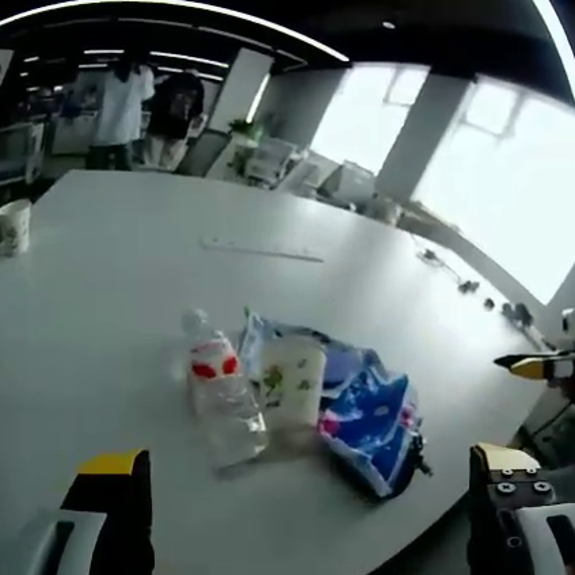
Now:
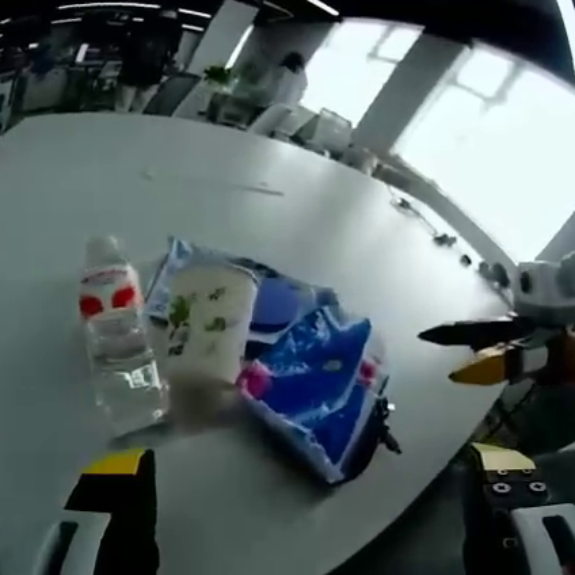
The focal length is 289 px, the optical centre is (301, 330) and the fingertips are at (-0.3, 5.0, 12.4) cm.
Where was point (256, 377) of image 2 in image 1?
[330, 422]
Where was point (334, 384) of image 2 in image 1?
[383, 424]
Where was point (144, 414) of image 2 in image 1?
[247, 449]
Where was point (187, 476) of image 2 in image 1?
[276, 493]
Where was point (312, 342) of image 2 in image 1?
[365, 393]
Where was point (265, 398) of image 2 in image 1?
[338, 435]
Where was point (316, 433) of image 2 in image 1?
[373, 459]
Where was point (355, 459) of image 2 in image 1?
[399, 479]
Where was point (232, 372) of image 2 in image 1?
[314, 418]
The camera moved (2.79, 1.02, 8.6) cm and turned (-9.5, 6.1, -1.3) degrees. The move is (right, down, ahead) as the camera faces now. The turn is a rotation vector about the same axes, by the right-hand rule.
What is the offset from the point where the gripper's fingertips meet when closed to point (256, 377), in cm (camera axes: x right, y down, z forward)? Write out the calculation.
Match in image 1: (330, 422)
Lens distortion: small
Corrected for the turn = (330, 422) rotated by (9.5, -6.1, 1.3) degrees = (297, 371)
Parallax in x = 297 - 256 = 41 px
Pixels from centre = 297 - 301 = -4 px
Depth = (focal length * move right - pixels from centre * move ahead) / parallax = (289 * 2.79 - (-4) * 8.6) / 41 = (806.31 - (-34.4)) / 41 = 840.71 / 41 = 20.5 cm
Right of the camera = (x - centre x) * depth / focal length = (256 - 301) * 20.5 / 289 = -3.2 cm
Down from the camera = (y - centre y) * depth / focal length = (377 - 330) * 20.5 / 289 = 3.3 cm
From the fingertips = (right, down, depth) - fingertips = (-3.2, 3.3, 20.5) - (-0.3, 5.0, 12.4) = (-2.9, -1.7, 8.1) cm
Between the fingers? no
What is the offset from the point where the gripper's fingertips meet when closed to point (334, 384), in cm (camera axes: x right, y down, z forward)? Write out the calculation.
Match in image 1: (383, 424)
Lens distortion: too large to triangulate
Estimated depth ≈ 22.0 cm
Right of the camera = (x - centre x) * depth / focal length = (334 - 301) * 22.0 / 289 = 2.5 cm
Down from the camera = (y - centre y) * depth / focal length = (384 - 330) * 22.0 / 289 = 4.1 cm
From the fingertips = (right, down, depth) - fingertips = (2.5, 4.1, 22.0) - (-0.3, 5.0, 12.4) = (2.8, -0.9, 9.6) cm
Between the fingers? no
